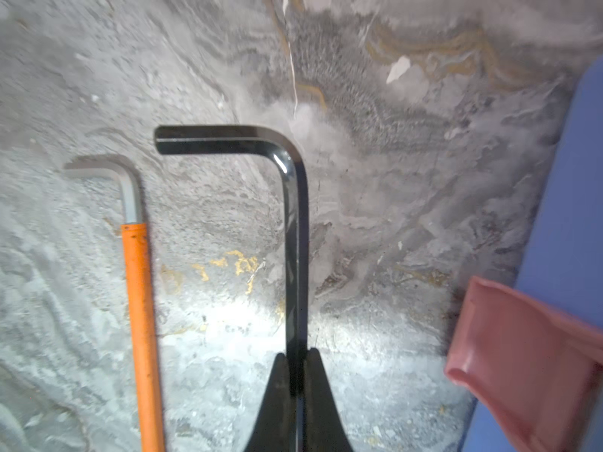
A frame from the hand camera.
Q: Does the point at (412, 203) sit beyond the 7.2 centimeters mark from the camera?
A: Yes.
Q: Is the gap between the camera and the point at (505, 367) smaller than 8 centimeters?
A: No.
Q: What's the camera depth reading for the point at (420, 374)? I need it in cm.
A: That's 13.8 centimeters.
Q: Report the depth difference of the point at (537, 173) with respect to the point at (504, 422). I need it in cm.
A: Something like 2.1 centimeters.
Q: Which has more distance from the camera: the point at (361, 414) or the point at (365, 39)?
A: The point at (361, 414), by depth.
